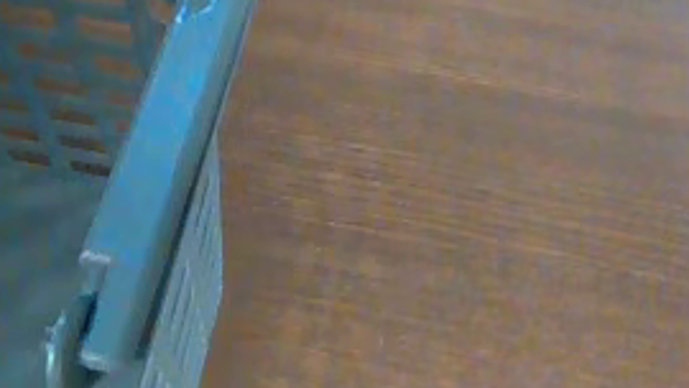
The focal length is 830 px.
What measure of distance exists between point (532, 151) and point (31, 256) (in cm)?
28.4

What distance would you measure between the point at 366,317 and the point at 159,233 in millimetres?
291

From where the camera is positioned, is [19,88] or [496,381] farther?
[496,381]

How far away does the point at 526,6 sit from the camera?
53.2 cm

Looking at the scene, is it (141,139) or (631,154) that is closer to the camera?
(141,139)

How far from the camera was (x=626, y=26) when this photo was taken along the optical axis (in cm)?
52.4

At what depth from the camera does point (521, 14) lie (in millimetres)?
529

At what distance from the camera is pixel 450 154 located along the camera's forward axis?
1.592 feet

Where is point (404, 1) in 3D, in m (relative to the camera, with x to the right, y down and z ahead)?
(0.037, -0.124, 0.534)

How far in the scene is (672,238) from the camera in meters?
0.462

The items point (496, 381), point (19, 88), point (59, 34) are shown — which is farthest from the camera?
point (496, 381)

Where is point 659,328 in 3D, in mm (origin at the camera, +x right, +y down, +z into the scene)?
(158, 67, 441)

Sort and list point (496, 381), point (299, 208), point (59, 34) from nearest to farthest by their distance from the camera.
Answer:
point (59, 34) < point (496, 381) < point (299, 208)

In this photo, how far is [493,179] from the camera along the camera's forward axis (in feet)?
1.567

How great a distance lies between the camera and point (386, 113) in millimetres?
497

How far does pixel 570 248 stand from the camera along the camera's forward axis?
18.10 inches

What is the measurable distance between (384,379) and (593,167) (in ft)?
0.556

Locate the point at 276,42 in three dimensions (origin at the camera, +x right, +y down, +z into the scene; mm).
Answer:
(-44, -96, 520)

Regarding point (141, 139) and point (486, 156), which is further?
point (486, 156)

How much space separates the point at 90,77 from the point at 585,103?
28.8cm

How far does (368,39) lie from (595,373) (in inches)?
9.20

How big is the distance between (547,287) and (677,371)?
0.072 meters

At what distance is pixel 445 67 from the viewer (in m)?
0.512
